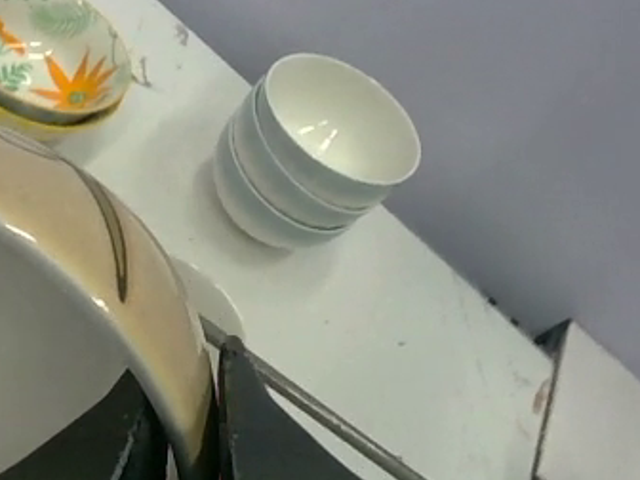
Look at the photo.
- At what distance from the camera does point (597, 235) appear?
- 70.4 cm
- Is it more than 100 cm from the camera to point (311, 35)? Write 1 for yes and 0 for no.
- 0
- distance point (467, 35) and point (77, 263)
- 58.9 cm
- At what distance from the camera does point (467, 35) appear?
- 64.0 cm
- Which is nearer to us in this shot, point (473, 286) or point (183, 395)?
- point (183, 395)
